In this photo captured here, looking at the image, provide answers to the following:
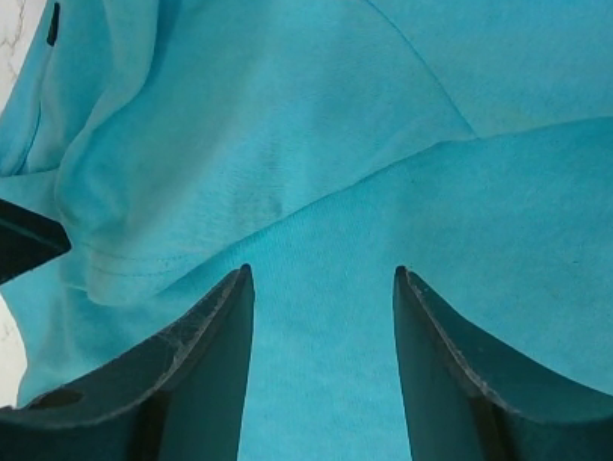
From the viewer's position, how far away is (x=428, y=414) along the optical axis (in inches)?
3.97

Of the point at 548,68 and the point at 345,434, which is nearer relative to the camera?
the point at 548,68

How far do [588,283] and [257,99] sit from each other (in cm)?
12.0

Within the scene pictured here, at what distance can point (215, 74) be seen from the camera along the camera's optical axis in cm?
21.9

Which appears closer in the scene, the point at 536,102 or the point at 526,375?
the point at 526,375

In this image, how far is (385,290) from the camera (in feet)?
0.654

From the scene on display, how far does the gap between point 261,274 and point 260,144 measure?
0.173 feet

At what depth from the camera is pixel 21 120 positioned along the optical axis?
0.286 meters

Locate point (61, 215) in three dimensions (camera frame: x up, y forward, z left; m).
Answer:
(0.007, 0.266, 0.109)

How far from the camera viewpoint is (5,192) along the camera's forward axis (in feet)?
0.934

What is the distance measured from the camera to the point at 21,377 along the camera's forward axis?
0.995ft

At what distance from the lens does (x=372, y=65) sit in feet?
0.594

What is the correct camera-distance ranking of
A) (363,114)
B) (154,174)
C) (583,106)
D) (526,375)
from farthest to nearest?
(154,174) → (363,114) → (583,106) → (526,375)

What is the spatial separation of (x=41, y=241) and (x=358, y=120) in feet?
0.455

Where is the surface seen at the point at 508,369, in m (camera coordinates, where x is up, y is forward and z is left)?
(-0.020, 0.085, -0.029)

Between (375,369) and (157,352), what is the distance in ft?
0.406

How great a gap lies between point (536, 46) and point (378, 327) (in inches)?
4.05

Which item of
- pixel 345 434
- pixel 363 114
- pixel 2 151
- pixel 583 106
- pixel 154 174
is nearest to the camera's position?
pixel 583 106

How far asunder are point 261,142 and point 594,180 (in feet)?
0.338

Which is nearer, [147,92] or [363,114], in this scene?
[363,114]

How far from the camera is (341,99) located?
18.7cm

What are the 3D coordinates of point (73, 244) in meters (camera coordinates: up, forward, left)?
(-0.006, 0.266, 0.103)

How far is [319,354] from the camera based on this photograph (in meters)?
0.217
